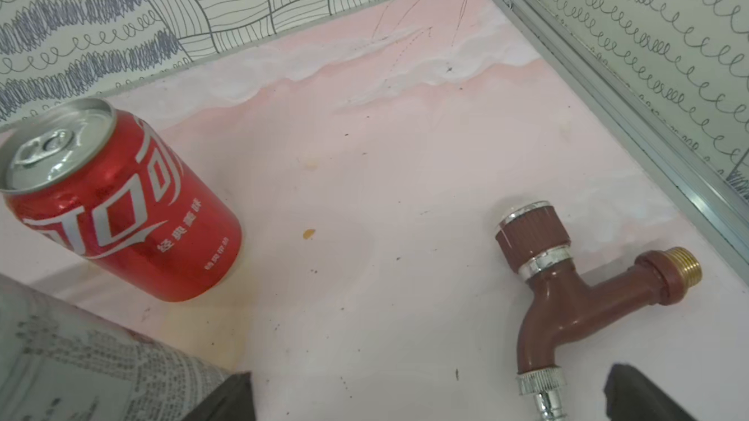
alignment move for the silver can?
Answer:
left by 4.2 in, down by 0.4 in
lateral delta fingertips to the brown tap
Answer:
right by 2.9 in
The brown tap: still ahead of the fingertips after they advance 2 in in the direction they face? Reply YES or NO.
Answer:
YES
